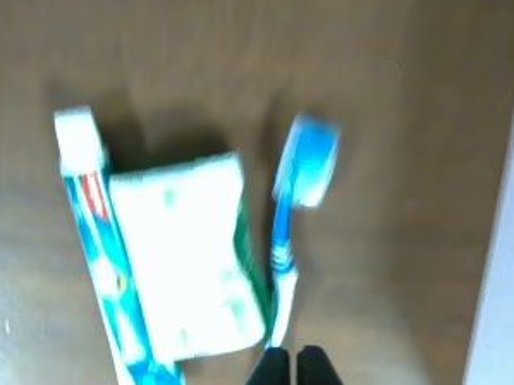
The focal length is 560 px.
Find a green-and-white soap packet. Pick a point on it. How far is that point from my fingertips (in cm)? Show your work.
Where the fingertips would meet: at (292, 375), depth ≈ 9.5 cm
Green-and-white soap packet: at (200, 279), depth ≈ 24.7 cm
Forward = object depth − fingertip depth = 24.7 − 9.5 = 15.2 cm
Right of the fingertips ≈ -4.2 cm
Down from the fingertips ≈ 1.1 cm
Total distance = √(forward² + right² + down²) = √(15.2² + (-4.2)² + 1.1²) = 15.8 cm
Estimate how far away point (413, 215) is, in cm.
27.2
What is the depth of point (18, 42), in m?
0.26
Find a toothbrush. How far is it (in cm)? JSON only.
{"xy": [306, 167], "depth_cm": 25.3}
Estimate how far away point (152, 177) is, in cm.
23.8
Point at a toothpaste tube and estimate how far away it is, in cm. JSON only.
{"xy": [150, 377], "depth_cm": 27.2}
